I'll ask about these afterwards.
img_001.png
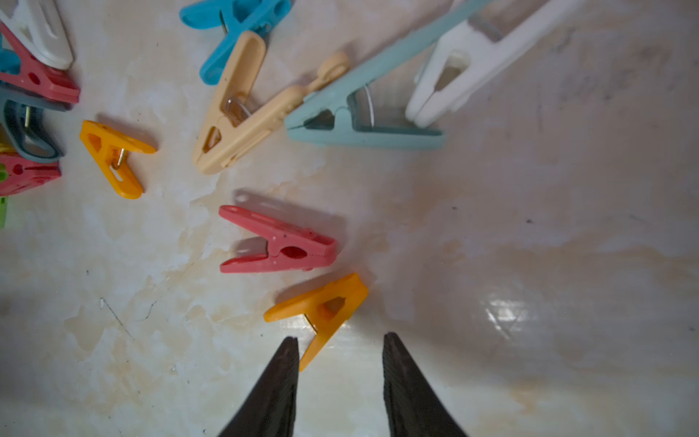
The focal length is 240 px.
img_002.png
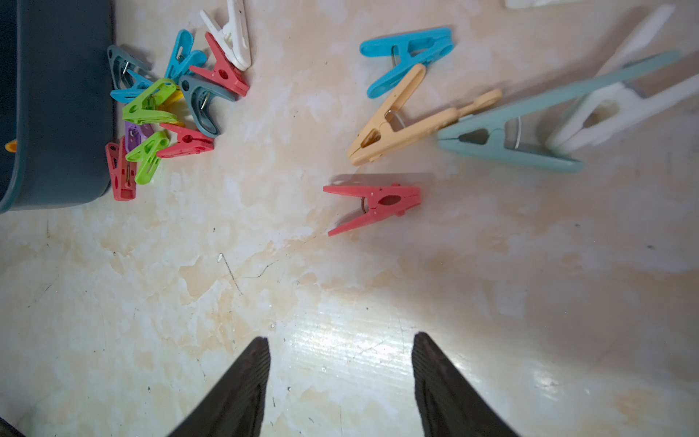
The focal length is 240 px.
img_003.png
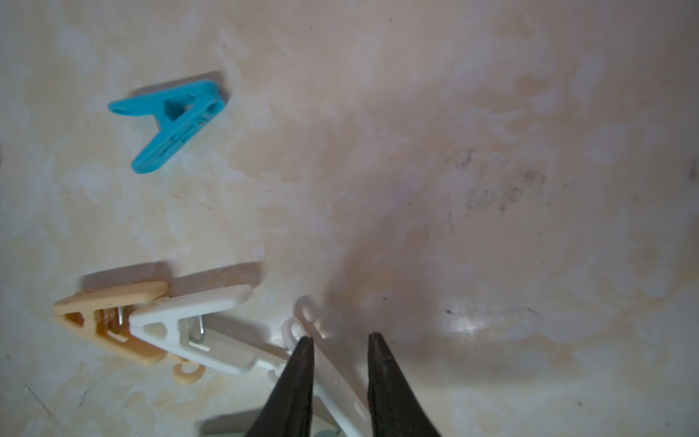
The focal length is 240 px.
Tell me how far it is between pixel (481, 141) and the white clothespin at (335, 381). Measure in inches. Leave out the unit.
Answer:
4.2
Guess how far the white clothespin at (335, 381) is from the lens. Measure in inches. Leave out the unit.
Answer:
4.0
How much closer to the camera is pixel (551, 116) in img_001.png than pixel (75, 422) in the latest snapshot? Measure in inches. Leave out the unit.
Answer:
2.2
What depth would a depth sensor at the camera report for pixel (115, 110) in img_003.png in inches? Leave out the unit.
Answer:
4.3
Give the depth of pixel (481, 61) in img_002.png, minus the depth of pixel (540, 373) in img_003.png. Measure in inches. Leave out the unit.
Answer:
1.4
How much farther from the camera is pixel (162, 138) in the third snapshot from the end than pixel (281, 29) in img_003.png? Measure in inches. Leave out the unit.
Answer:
1.3
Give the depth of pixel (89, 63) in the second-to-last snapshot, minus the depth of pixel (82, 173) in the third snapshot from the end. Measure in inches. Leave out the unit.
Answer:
2.8
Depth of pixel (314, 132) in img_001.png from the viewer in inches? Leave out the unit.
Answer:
3.8
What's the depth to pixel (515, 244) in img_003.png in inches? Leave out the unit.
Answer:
3.7
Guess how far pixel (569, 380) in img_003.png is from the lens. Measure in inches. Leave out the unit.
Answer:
3.7
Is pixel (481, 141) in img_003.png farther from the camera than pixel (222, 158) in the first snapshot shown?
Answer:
No
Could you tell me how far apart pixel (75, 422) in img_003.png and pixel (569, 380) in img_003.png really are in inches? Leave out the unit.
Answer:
9.9
